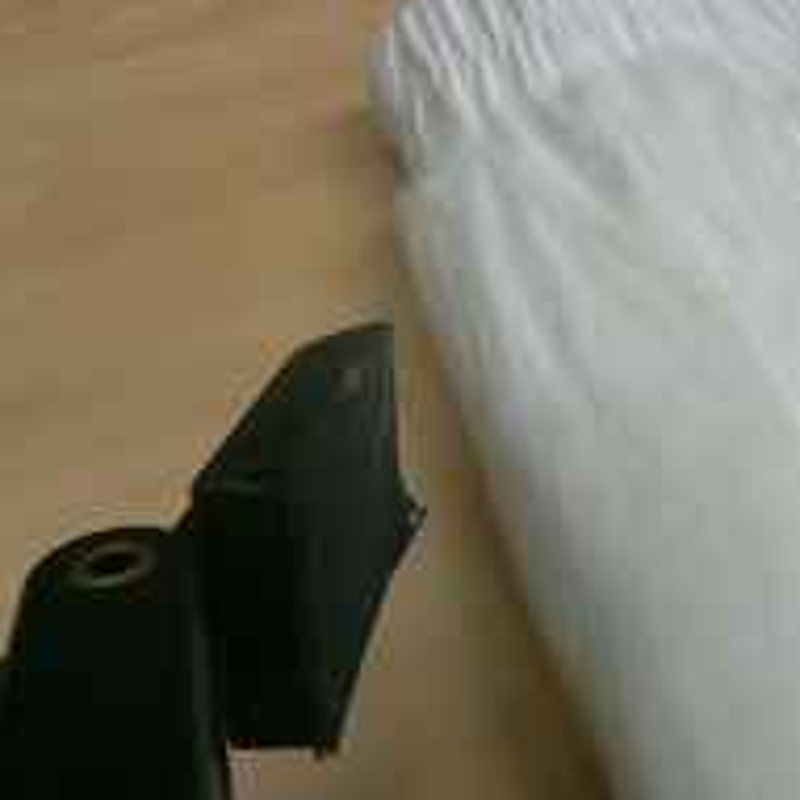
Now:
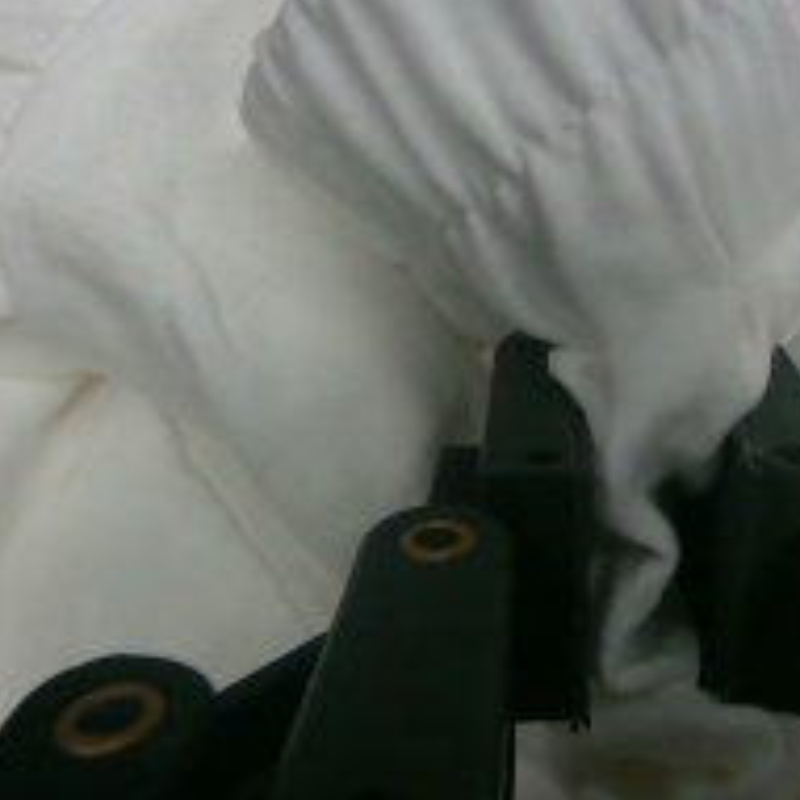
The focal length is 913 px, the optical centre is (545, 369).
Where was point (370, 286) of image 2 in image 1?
[321, 284]
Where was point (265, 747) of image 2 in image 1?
on the gripper
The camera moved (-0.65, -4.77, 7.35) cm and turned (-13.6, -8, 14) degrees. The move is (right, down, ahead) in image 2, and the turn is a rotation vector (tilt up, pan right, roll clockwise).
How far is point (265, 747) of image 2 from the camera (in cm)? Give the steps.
Same point in image 1: it moves with the camera, so can't triangulate
Estimated depth ≈ 6.5 cm
